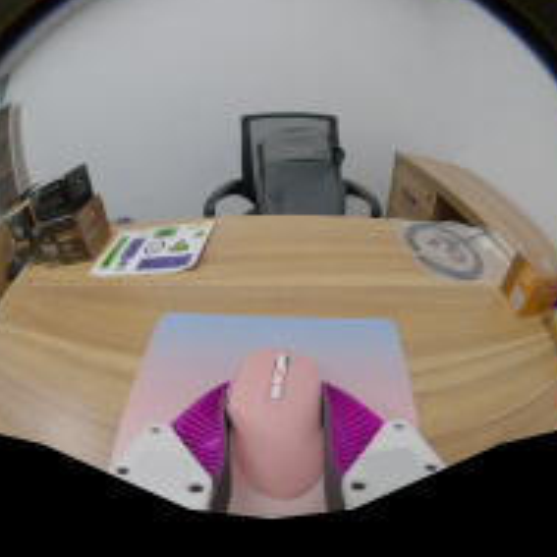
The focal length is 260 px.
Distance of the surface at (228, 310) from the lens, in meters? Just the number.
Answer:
0.288
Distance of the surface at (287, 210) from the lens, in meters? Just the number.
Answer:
0.932
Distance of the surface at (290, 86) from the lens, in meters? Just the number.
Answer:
1.137
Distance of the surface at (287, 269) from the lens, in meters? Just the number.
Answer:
0.345
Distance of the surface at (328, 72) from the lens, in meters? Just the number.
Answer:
1.059
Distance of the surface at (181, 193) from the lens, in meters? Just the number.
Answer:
1.558
